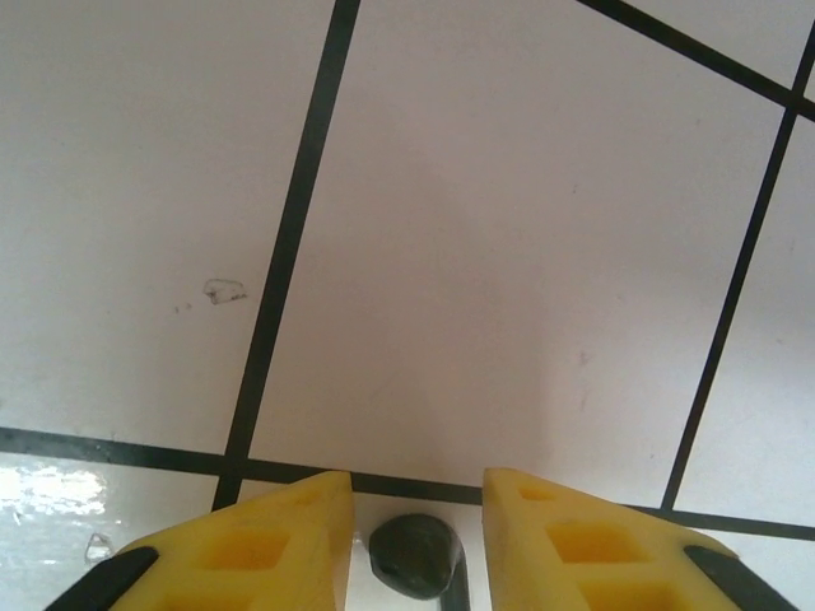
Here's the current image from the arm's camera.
Guess how far the black earbud at (417, 560) is from the lens. A rough figure will do.
The distance from the camera to the black earbud at (417, 560) comes out to 4 inches.
Homework: given the wrist camera view, must the robot's hand move up or down to point directly at the black earbud at (417, 560)?
Per the wrist feed, pointing the jaws at the black earbud at (417, 560) needs a move down.
